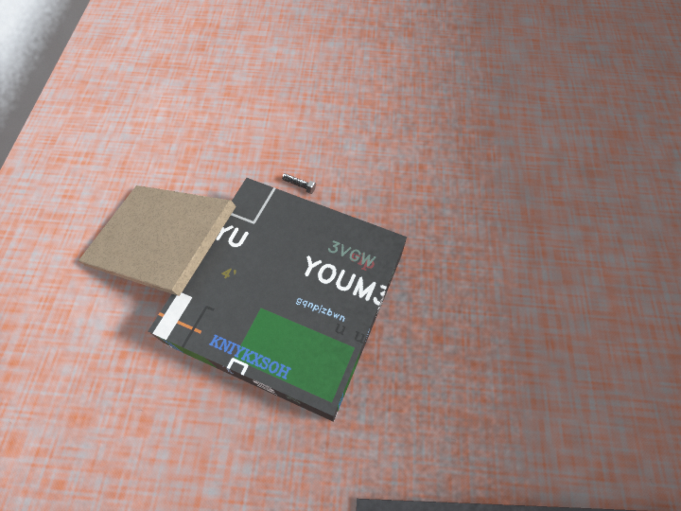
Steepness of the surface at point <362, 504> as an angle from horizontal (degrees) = 1
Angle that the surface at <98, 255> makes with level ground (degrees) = 21
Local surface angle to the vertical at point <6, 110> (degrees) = 0
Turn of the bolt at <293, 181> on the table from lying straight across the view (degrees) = 25
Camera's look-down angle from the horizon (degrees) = 64
